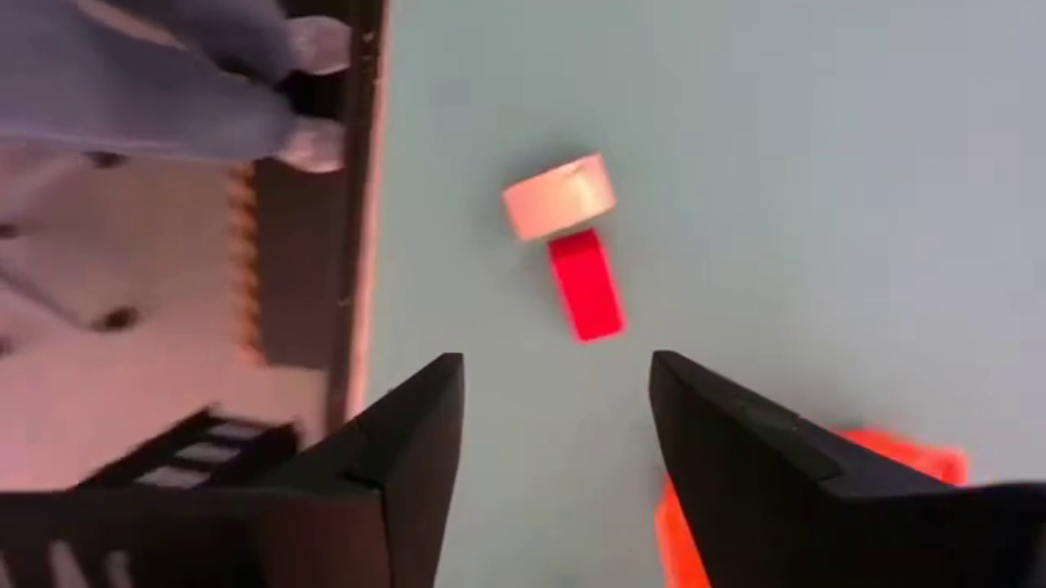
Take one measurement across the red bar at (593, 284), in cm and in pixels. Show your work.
Real span ≈ 3.1 cm
Edge pixels: (561, 294), (613, 279)
Span in the image = √((613 − 561)² + (294 − 279)²) = 54 px
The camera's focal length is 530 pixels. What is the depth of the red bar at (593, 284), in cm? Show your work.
Depth = focal length × real span / span in the image = 530 × 3.1 / 54 = 30.4 cm
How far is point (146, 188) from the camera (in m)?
0.825
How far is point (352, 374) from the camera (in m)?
0.335
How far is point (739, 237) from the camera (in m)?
0.303
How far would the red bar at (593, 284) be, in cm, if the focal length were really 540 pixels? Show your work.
Depth = focal length × real span / span in the image = 540 × 3.1 / 54 = 31.0 cm
